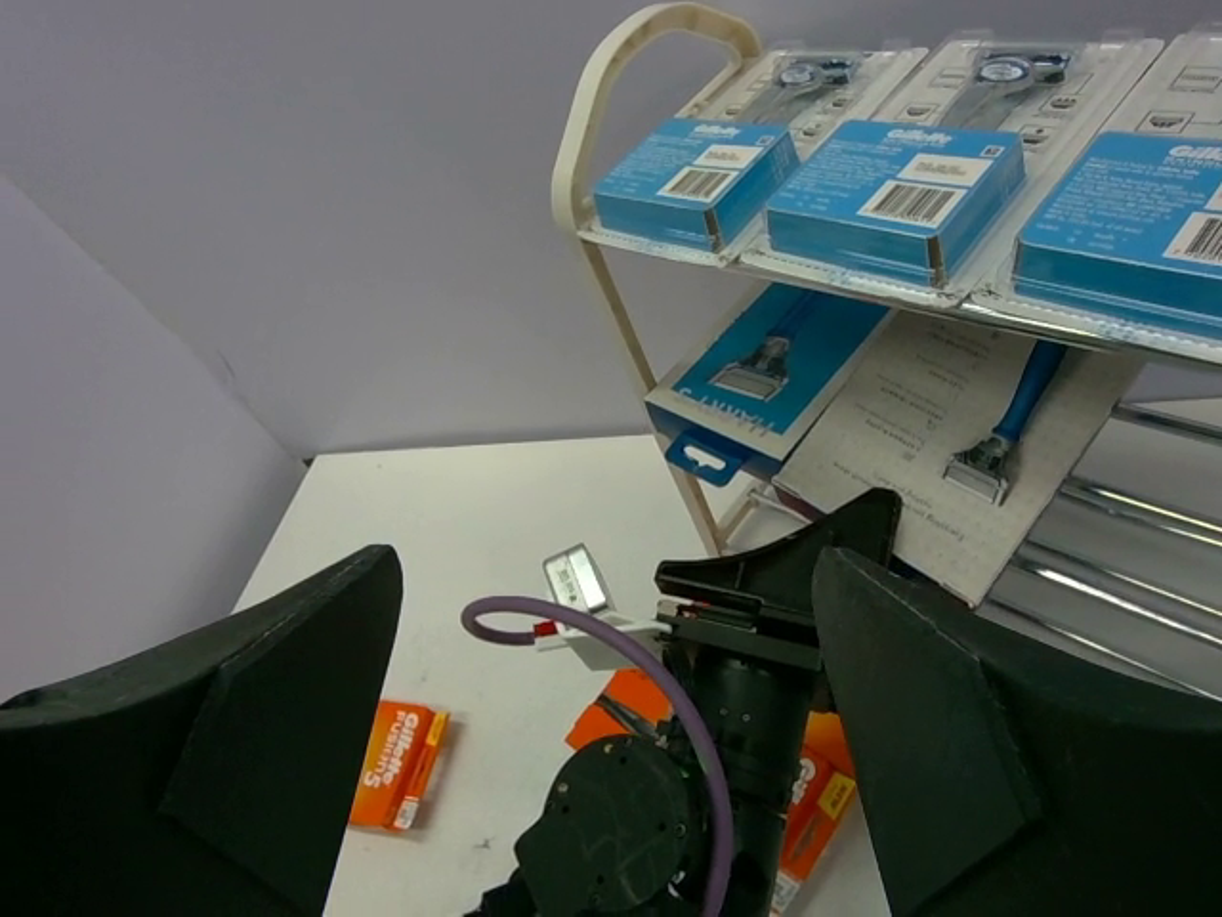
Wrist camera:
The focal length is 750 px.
In reality, the blue boxed pack at x=892, y=199 is 9.0 centimeters wide.
The actual distance between the orange box at x=409, y=730 and the blue boxed pack at x=892, y=199 is close to 55.1 centimeters.
Of the blue boxed pack at x=892, y=199 and the orange box at x=409, y=730, the one with the larger depth is the orange box.
